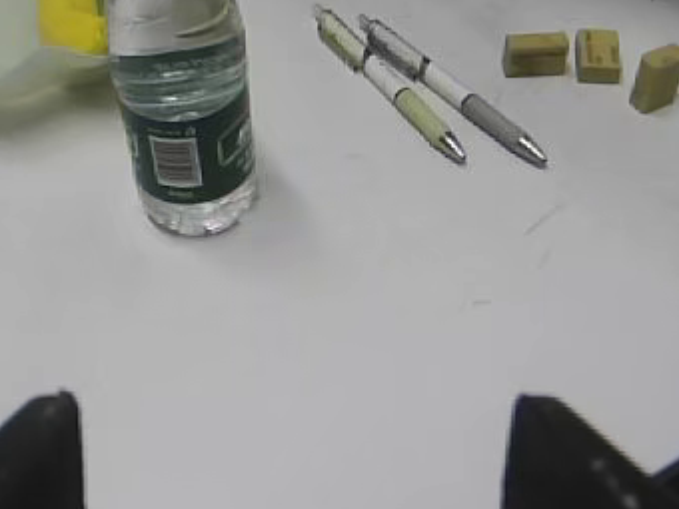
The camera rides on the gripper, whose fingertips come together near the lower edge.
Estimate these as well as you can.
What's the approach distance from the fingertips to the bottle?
Roughly 28.5 centimetres.
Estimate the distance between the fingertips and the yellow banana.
Roughly 43.8 centimetres.
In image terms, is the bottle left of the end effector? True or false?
True.
